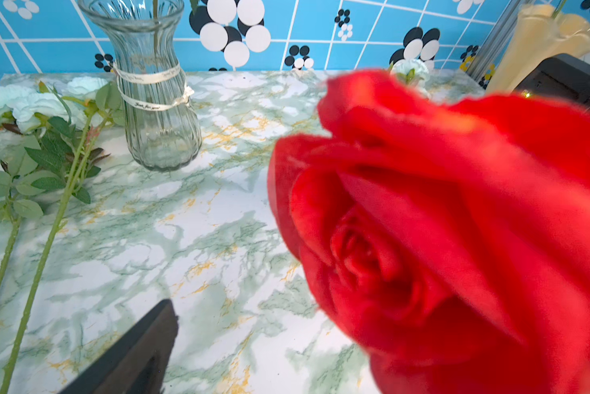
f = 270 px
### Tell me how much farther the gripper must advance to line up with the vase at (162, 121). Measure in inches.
About 11.0in

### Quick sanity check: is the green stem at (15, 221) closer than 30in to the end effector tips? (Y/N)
Y

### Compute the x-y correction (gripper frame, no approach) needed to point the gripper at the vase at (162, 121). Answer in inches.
6.8in to the left, 1.1in down

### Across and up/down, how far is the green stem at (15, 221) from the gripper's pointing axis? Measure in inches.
12.9in to the left, 4.5in down

